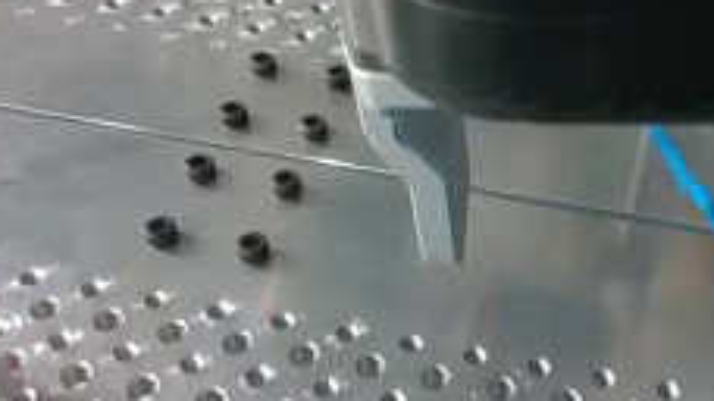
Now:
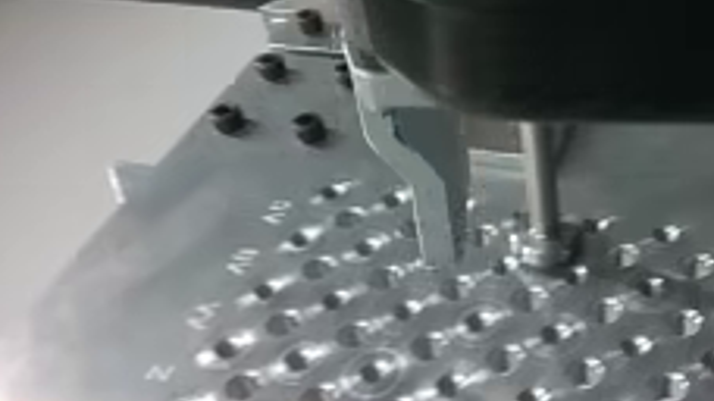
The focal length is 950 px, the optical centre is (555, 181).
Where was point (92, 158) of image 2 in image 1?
out of view
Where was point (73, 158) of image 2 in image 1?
out of view
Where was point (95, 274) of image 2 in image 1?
out of view
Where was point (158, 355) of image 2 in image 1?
out of view
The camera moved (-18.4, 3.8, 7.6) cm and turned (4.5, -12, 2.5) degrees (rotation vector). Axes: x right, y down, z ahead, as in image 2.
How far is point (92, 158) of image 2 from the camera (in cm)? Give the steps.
Same point in image 1: out of view, so can't triangulate
Depth by eye: about 148.8 cm
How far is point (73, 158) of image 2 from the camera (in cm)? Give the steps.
Same point in image 1: out of view, so can't triangulate
Depth by eye: about 149.2 cm
